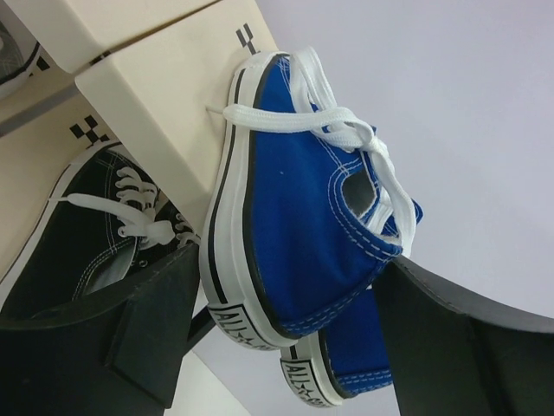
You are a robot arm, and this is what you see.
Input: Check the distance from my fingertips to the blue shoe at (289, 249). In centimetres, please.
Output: 2.0 cm.
